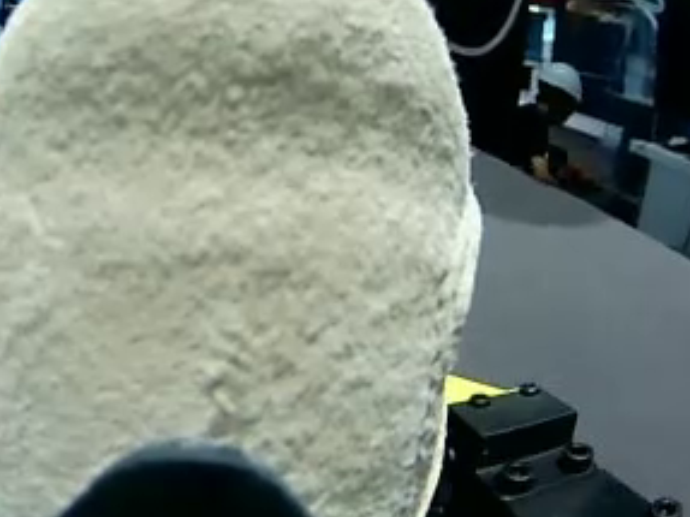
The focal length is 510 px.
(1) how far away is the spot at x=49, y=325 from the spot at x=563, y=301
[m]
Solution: approximately 0.244 m
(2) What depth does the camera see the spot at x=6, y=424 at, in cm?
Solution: approximately 4.5 cm
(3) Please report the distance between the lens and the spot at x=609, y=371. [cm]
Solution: approximately 19.0 cm
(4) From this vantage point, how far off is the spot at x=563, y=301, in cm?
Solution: approximately 24.3 cm
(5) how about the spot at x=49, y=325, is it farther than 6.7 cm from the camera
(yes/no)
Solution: no
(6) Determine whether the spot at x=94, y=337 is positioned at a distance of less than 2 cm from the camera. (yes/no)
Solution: no
